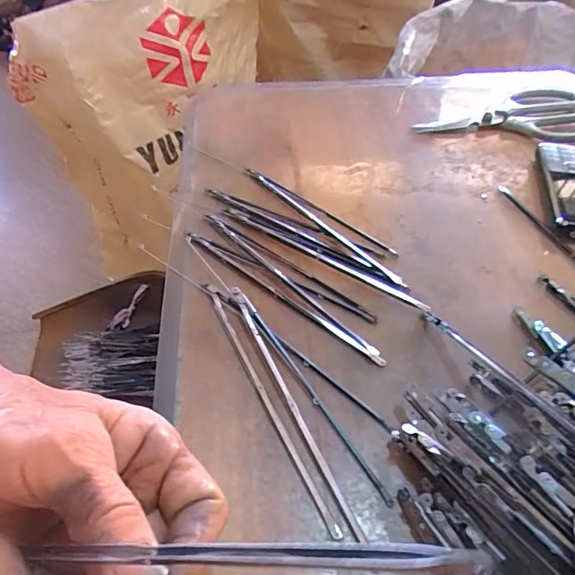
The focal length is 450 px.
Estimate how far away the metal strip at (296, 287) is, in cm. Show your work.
Endpoints: (208, 215), (378, 356)
Real span ≈ 16.5 cm
Apparent span = √((378 - 208)² + (356 - 215)²) = 221 px
Depth = focal length · real span / apparent span = 450 · 16.5 / 221 = 33.6 cm
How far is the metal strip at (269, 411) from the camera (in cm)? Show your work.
Endpoints: (207, 284), (338, 540)
Real span ≈ 17.8 cm
Apparent span = √((338 - 207)² + (540 - 284)²) = 288 px
Depth = focal length · real span / apparent span = 450 · 17.8 / 288 = 27.8 cm
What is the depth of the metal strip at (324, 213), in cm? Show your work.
Endpoints: (245, 169), (398, 255)
Real span ≈ 15.0 cm
Apparent span = √((398 - 245)² + (255 - 169)²) = 176 px
Depth = focal length · real span / apparent span = 450 · 15.0 / 176 = 38.4 cm
